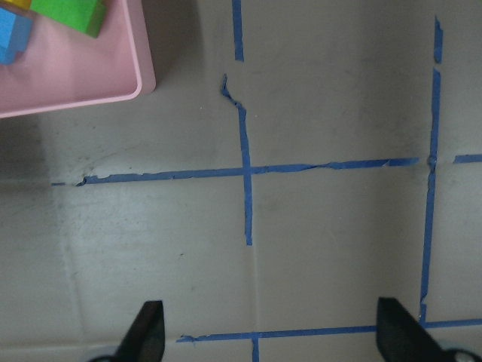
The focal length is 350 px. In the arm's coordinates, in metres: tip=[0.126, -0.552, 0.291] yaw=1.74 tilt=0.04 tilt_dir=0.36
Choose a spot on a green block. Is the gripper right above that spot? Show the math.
Green block: at (71, 13)
Where the gripper would land: (250, 191)
Gap right in the picture ~ -0.190 m
Gap up in the picture ~ 0.207 m
Picture right, in the arm's axes = (cos(yaw), sin(yaw)) = (cos(1.74), sin(1.74)) = (-0.168, 0.986)
Picture up, in the arm's axes = (-sin(yaw), cos(yaw)) = (-0.986, -0.168)
Move = gap right * picture right + gap up * picture up = -0.190 * (-0.168, 0.986) + 0.207 * (-0.986, -0.168) = (-0.172, -0.222) m
Target = tip + move = (0.126, -0.552) + (-0.172, -0.222) = (-0.046, -0.774) m
Distance to move = sqrt((-0.172)**2 + (-0.222)**2) = 0.281 m
Lined up (within 0.02 m)? 0.281 >= 0.02, so no
